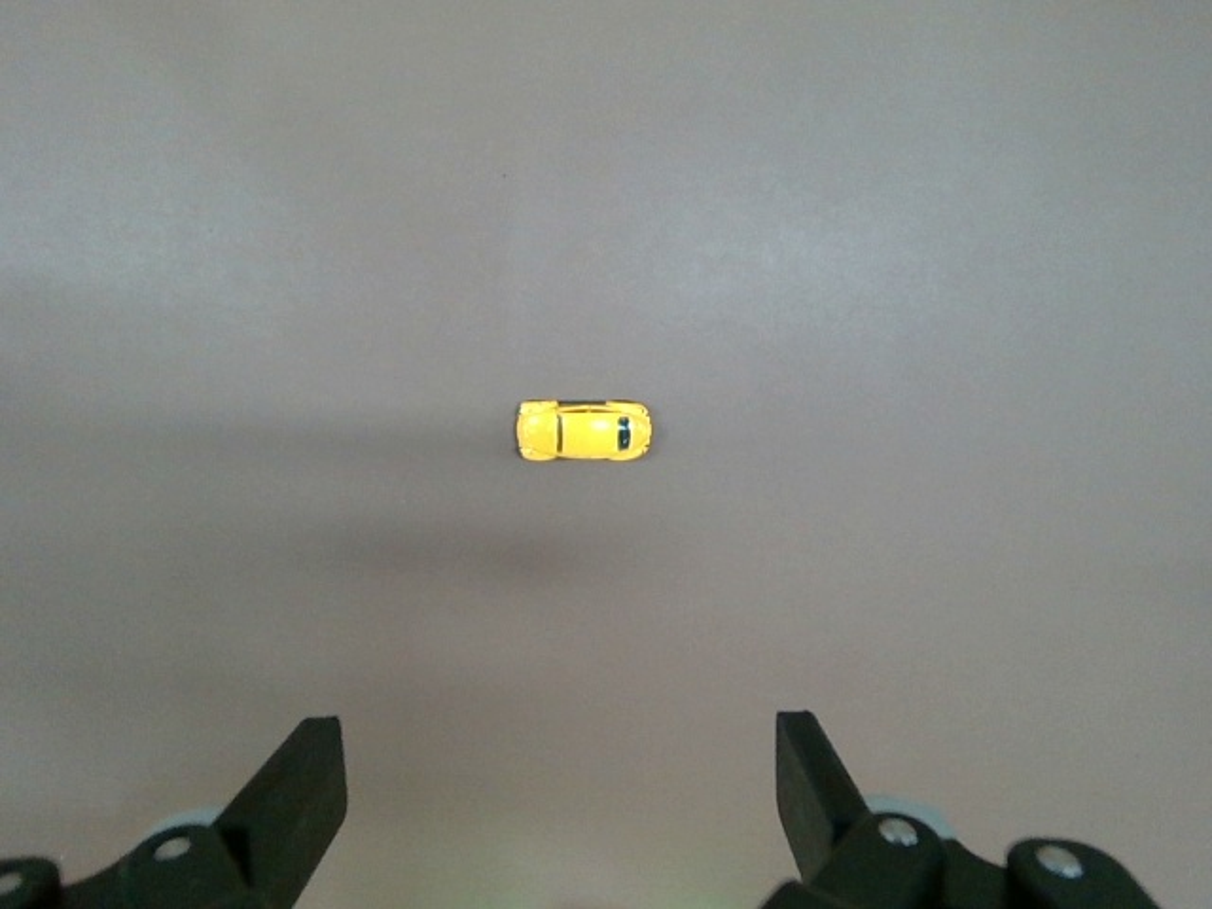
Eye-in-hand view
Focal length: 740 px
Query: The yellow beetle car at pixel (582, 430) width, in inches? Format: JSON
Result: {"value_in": 1.7}
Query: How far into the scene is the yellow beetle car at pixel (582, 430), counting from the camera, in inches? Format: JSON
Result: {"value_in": 22.0}
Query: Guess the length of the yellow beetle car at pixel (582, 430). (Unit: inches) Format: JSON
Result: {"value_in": 4.1}
